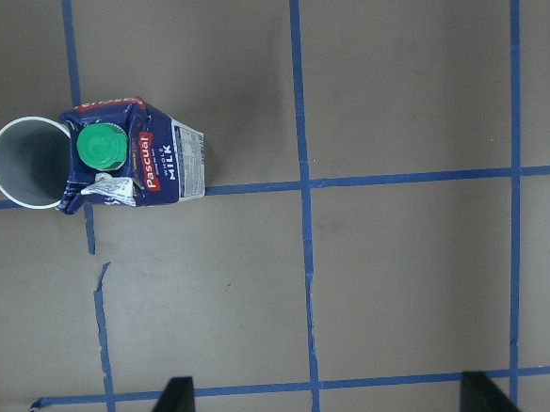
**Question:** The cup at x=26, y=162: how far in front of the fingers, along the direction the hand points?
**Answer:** 29 cm

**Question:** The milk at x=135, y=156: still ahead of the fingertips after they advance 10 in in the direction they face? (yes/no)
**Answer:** no

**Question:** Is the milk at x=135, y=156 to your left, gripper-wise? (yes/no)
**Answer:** yes

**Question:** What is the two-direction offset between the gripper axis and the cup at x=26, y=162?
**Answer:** left 28 cm, up 9 cm

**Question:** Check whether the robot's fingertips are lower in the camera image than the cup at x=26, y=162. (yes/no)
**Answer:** yes

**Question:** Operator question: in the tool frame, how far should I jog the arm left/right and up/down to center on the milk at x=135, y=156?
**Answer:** left 12 cm, up 9 cm

